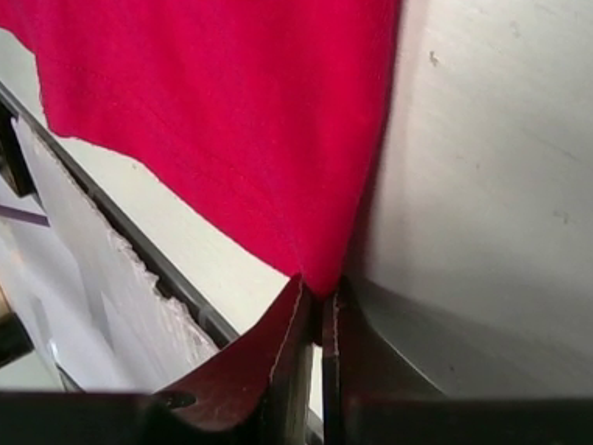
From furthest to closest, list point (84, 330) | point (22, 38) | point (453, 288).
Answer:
point (84, 330) → point (22, 38) → point (453, 288)

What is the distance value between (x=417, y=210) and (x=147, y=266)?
0.593ft

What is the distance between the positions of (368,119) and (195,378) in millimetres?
53

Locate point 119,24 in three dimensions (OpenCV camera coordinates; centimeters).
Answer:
(-4.9, -5.5, 17.2)

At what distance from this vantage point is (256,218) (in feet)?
0.507

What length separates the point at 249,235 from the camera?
16.1 centimetres

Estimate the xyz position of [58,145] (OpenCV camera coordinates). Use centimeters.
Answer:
(-11.6, -3.8, 30.9)

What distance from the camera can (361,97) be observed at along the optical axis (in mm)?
106

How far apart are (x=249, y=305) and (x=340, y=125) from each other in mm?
102

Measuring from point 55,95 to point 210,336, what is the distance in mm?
103

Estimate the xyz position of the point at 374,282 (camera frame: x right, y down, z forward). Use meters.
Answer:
(0.018, 0.014, 0.137)

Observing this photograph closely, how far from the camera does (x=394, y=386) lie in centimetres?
8.2

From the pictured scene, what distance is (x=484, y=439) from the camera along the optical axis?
3.3cm

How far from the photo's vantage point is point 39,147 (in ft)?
1.087

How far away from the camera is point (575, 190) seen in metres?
0.085

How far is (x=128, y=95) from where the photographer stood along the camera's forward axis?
0.183 m

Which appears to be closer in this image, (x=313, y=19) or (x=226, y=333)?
(x=313, y=19)

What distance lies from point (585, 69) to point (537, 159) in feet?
0.053

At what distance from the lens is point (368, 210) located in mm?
127

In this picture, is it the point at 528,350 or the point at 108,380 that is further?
the point at 108,380

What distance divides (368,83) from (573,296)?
0.160ft

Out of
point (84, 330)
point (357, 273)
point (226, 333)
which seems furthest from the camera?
point (84, 330)

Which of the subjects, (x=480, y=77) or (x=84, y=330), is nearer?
(x=480, y=77)
